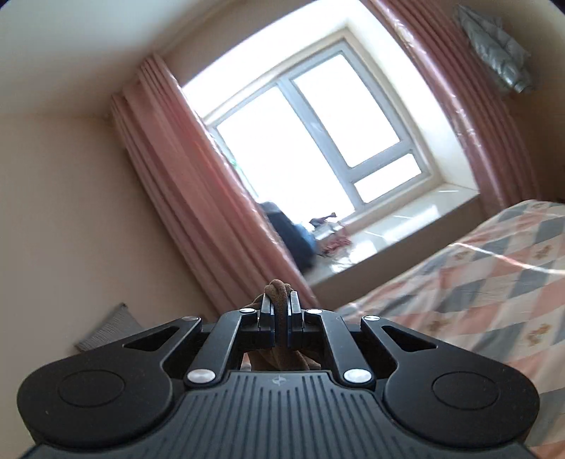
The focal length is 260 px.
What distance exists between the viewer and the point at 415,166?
7.080 feet

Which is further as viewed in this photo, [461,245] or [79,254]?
[79,254]

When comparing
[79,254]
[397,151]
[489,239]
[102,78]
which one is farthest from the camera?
[397,151]

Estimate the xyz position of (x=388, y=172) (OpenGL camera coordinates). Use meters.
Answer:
(0.989, 0.629, -2.242)

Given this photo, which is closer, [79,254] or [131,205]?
[79,254]

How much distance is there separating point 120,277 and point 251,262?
85.6 centimetres

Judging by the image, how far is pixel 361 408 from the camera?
4.7 cm

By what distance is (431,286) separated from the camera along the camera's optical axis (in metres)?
0.924

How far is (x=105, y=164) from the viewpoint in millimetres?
1704

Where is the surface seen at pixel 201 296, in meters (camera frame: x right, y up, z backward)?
(-0.616, -0.424, -1.962)

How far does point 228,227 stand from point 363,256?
956 mm

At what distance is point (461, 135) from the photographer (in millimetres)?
1367

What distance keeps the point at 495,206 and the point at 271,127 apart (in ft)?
6.489

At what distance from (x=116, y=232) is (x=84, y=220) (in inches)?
10.04

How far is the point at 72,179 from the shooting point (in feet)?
4.505

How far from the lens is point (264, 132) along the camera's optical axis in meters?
2.304

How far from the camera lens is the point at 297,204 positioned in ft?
7.810

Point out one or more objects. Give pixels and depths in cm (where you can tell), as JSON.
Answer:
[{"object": "window", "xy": [311, 141]}, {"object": "grey cushion", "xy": [105, 328], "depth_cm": 111.1}, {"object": "quilt-covered bed", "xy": [476, 282], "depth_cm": 76.3}]
